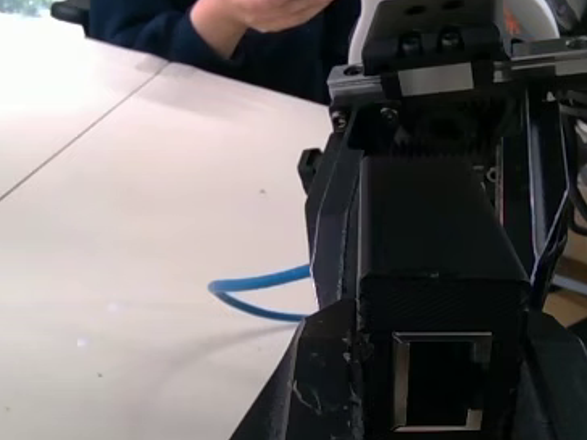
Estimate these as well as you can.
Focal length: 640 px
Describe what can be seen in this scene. A black mechanical gripper fills the right side of the view above a pale tabletop with a thin dark seam across it. A loop of blue cable or tubing sticks out beside the gripper. At the top, a person in dark blue sleeves sits at the table with a hand partly in view.
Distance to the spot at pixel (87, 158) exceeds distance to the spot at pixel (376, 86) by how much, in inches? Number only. 14.3
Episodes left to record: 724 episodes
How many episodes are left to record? 724 episodes.
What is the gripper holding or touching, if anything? No object can be seen in the gripper's grasp.
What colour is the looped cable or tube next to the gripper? Blue.
